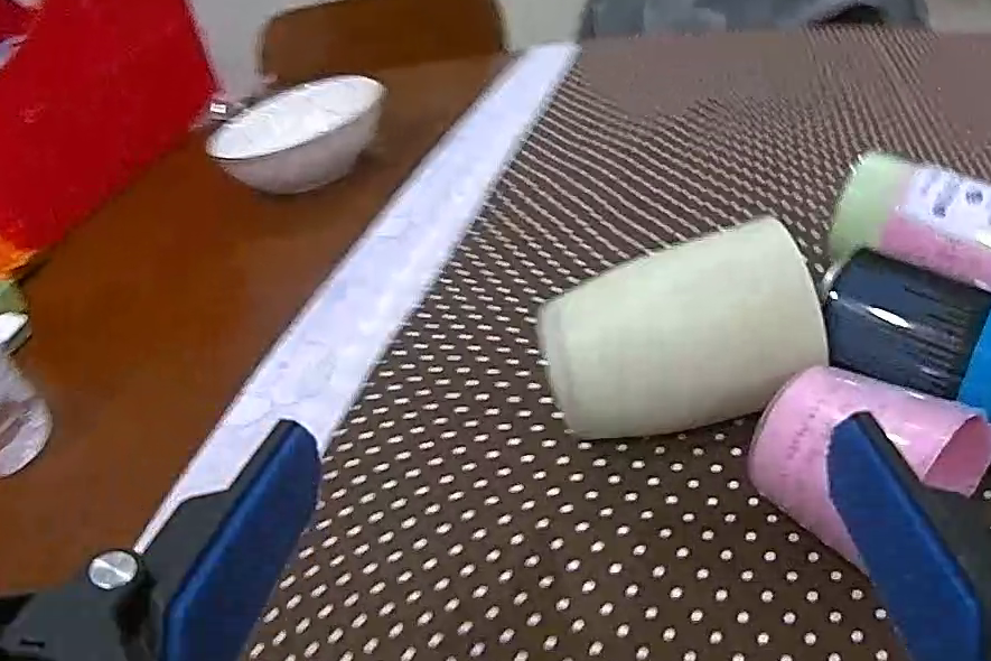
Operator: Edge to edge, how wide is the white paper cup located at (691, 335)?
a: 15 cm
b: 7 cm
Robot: b: 7 cm
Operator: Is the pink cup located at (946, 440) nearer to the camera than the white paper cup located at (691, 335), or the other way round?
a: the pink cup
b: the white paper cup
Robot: a: the pink cup
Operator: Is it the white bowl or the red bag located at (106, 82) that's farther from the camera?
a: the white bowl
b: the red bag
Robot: b: the red bag
